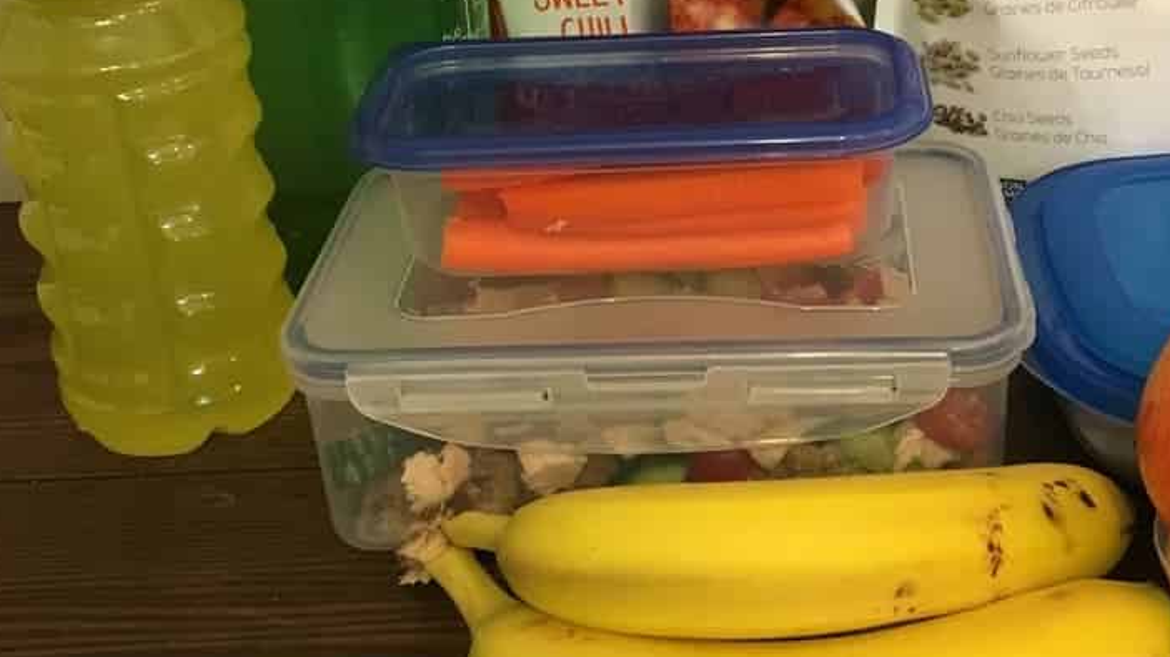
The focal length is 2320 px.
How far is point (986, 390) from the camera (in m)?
0.64
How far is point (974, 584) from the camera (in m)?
0.59
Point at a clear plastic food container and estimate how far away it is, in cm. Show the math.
Position in the image: (658, 360)
Edges: (305, 393), (1031, 320)
Apparent size = √((1031 - 305)² + (393 - 320)²) = 730 px
Physical size ≈ 20.0 cm
Depth = focal length · physical size / apparent size = 2320 · 20.0 / 730 = 63.6 cm
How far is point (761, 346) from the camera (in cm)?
62.1
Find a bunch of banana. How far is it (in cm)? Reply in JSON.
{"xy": [799, 566], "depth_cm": 57.5}
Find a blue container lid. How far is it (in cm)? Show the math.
Position in the image: (641, 100)
Edges: (356, 115), (926, 90)
Apparent size = √((926 - 356)² + (115 - 90)²) = 571 px
Physical size ≈ 16.2 cm
Depth = focal length · physical size / apparent size = 2320 · 16.2 / 571 = 65.8 cm
